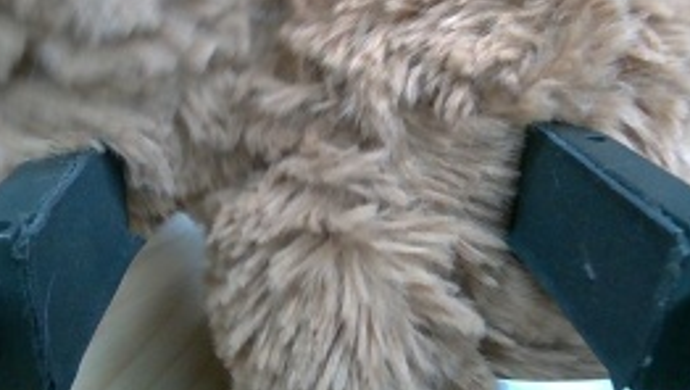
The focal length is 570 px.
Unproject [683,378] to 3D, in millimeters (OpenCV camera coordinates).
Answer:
(45, 25, 82)

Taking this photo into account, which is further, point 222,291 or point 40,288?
point 222,291

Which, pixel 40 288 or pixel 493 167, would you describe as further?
pixel 493 167

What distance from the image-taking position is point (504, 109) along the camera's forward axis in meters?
0.10

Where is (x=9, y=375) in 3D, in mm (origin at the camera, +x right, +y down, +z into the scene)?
(-45, 24, 73)

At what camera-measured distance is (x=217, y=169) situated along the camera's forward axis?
10.1 centimetres

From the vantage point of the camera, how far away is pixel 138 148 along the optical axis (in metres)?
0.10

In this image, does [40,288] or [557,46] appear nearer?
[40,288]

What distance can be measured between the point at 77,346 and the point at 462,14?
0.08 metres

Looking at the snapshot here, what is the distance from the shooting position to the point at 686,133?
108mm

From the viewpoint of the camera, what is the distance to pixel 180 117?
0.10 m

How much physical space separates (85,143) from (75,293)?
26mm

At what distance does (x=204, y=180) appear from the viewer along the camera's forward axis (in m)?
0.10

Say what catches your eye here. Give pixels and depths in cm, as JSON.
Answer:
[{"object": "furry limb", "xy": [351, 299], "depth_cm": 9.5}]

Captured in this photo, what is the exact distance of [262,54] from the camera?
0.10 meters

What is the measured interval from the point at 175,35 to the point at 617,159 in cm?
7.2

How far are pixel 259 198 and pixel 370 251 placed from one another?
2.1 centimetres

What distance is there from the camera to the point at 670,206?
0.08 meters
